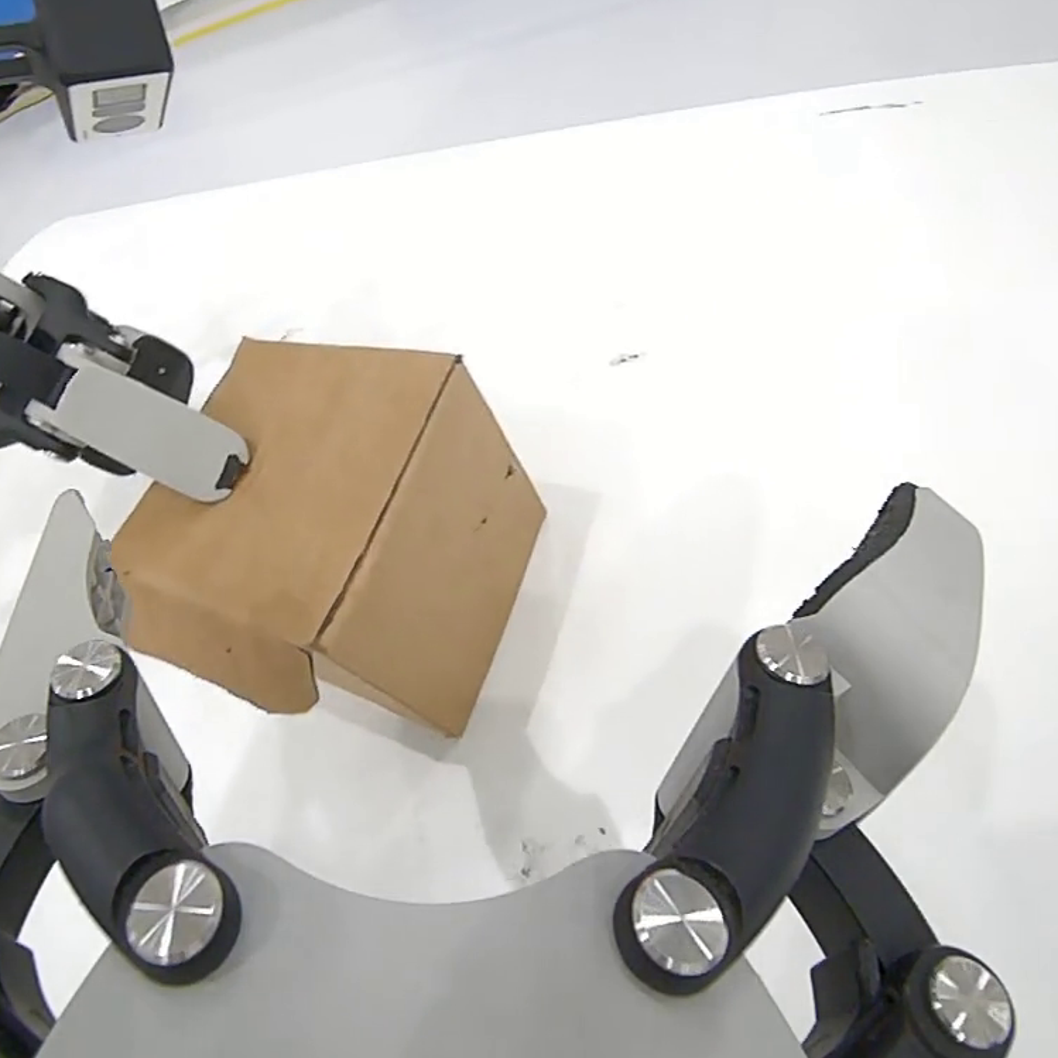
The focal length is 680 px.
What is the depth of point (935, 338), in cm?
20.3
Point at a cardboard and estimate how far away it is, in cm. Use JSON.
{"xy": [373, 543], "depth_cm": 15.9}
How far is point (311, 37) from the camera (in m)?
2.405
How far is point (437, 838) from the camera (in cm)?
19.1
